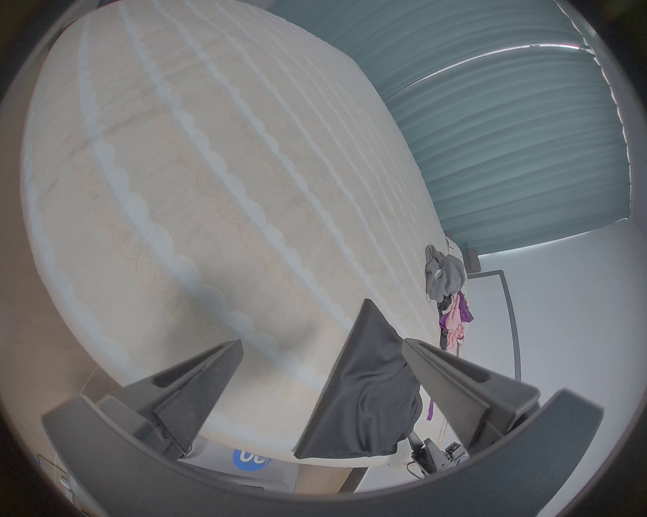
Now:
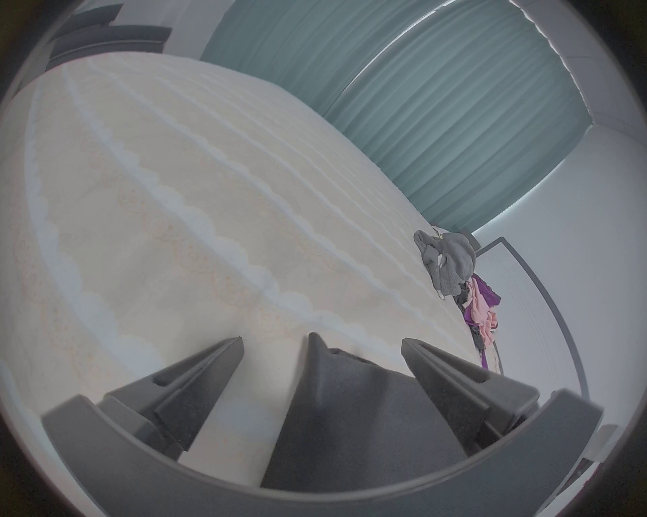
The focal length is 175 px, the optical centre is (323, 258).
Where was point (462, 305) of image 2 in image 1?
[441, 311]
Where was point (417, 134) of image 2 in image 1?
[464, 150]
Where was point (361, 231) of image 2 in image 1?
[395, 244]
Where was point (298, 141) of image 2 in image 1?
[372, 157]
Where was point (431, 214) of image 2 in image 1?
[449, 224]
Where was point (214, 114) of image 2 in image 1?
[328, 131]
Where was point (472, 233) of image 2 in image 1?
[478, 256]
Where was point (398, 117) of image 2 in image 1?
[453, 128]
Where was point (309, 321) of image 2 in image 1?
[368, 291]
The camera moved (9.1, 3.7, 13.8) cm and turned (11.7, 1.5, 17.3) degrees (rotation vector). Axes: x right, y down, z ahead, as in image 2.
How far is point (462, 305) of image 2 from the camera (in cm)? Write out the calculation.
In image 1: (441, 311)
Lens distortion: too large to triangulate
Estimated depth: about 46.9 cm
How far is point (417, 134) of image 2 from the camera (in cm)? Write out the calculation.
In image 1: (464, 150)
Lens distortion: too large to triangulate
Estimated depth: about 108.7 cm
